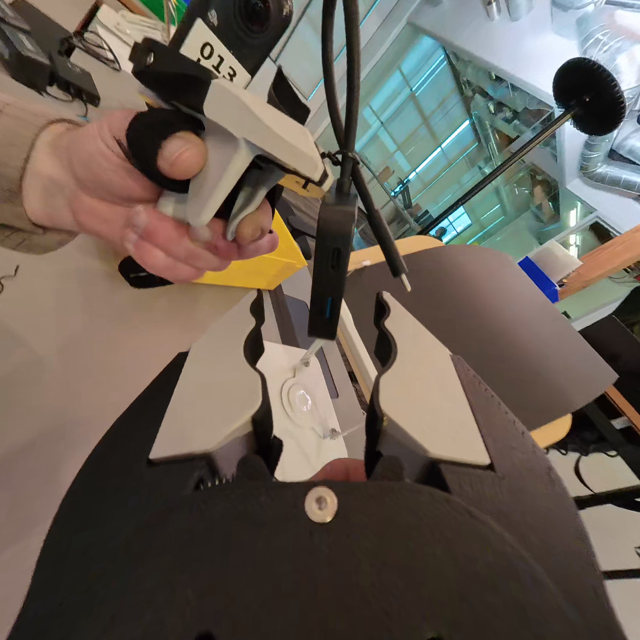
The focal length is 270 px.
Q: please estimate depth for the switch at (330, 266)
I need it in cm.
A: 10.3 centimetres.
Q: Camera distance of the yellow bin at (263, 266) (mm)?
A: 484 millimetres.
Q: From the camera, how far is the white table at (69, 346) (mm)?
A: 276 millimetres.
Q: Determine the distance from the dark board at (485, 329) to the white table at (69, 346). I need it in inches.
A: 19.8 inches.
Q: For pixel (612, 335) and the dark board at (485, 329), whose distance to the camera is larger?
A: Pixel (612, 335).
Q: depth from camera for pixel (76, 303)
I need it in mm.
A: 304 millimetres.
